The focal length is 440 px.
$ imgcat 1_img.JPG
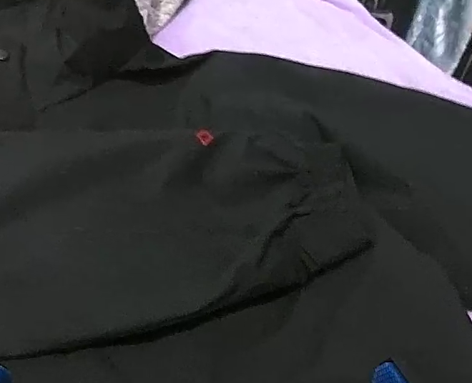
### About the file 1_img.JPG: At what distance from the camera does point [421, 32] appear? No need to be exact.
38 inches.

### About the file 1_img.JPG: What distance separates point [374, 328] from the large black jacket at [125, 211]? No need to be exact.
7 inches.

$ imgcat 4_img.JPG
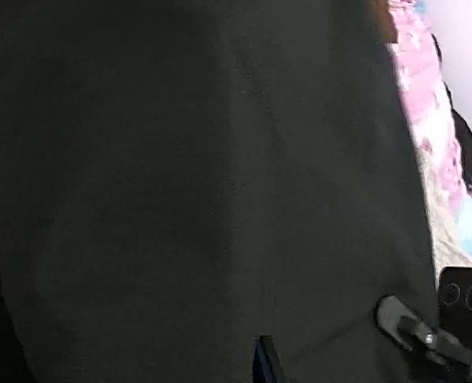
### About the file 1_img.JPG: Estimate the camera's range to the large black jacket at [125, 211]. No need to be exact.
12 inches.

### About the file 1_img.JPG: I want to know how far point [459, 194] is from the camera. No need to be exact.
13 inches.

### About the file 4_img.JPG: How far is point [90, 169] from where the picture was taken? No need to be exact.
4 inches.

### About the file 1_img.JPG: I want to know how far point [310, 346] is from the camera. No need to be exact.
11 inches.

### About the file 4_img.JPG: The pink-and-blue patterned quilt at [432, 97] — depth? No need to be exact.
44 inches.

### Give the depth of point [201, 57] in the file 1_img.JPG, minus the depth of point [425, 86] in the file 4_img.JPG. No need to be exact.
-24 inches.

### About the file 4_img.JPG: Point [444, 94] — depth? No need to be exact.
49 inches.

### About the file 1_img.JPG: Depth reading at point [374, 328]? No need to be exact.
10 inches.

